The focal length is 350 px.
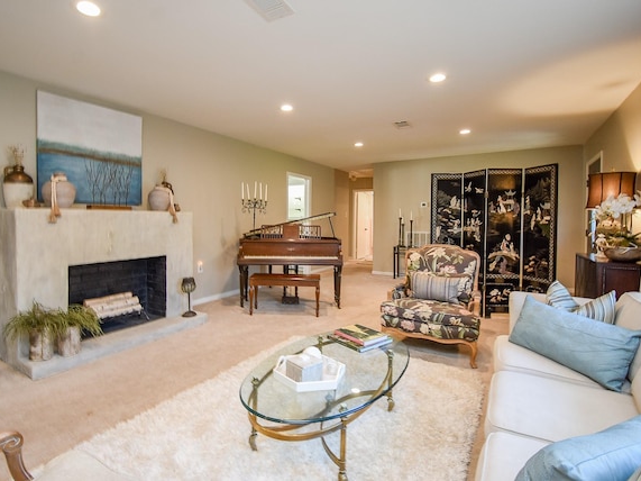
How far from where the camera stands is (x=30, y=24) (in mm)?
2264

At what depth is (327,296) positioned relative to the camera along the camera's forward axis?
17.8 ft

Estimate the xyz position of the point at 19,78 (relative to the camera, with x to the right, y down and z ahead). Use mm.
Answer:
(-2641, -1424, 3100)

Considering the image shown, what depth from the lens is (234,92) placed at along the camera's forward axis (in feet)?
11.3

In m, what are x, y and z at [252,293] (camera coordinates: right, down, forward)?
(-0.85, 0.66, 4.38)

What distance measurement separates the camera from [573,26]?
2268 millimetres

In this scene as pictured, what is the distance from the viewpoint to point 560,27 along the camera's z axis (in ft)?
7.49

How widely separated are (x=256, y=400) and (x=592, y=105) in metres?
4.45

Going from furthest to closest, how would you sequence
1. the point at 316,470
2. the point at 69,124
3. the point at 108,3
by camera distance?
the point at 69,124 → the point at 108,3 → the point at 316,470

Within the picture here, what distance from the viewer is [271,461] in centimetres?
174

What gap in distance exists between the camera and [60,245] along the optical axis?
3039mm

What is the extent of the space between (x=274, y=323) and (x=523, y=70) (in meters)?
3.39

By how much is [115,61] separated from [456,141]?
464 centimetres

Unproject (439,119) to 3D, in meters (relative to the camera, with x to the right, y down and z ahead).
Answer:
(1.46, -1.48, 4.33)

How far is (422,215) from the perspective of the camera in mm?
7262

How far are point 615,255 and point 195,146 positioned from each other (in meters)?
4.66

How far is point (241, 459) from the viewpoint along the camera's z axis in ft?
5.73

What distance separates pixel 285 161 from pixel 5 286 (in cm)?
456

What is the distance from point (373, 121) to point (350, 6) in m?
2.41

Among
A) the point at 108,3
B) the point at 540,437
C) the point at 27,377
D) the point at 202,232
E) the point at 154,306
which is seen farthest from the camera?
the point at 202,232

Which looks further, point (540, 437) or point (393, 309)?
point (393, 309)

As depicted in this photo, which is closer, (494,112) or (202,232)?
(494,112)

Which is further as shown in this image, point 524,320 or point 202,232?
point 202,232
